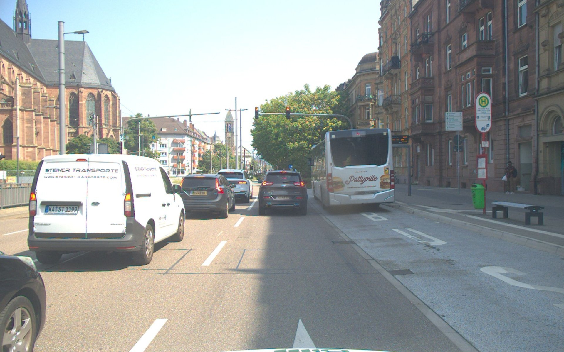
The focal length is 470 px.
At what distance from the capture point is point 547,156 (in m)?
23.9

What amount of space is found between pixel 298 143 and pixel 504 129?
47681 millimetres

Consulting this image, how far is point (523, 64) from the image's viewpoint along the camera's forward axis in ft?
87.3

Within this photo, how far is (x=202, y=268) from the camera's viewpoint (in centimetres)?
775

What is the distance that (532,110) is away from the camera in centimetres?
2454

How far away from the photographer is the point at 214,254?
9.15 metres

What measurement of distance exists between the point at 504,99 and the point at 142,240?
25.3 meters

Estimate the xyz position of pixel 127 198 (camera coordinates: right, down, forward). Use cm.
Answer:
(-249, 38, 743)

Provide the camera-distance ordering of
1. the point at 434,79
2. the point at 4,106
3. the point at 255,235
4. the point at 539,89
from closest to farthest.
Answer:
the point at 255,235, the point at 539,89, the point at 434,79, the point at 4,106

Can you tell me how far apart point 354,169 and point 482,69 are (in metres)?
15.6

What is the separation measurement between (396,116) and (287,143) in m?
28.7

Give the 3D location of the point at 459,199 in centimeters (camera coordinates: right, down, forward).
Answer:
(829, 123, 2275)

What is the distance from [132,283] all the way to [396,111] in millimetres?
48286

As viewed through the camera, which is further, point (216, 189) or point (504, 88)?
point (504, 88)

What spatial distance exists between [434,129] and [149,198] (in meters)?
34.7

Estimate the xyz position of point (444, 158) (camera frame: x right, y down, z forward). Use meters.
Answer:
(12.61, -1.10, 37.84)

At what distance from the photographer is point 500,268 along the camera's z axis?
7.29 metres

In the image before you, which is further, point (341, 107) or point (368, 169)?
point (341, 107)

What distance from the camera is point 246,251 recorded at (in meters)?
9.47

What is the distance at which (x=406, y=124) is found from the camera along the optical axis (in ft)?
160

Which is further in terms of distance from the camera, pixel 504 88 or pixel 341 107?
pixel 341 107

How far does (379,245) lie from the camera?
10242mm

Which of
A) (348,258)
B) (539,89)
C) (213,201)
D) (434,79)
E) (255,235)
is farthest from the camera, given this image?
(434,79)
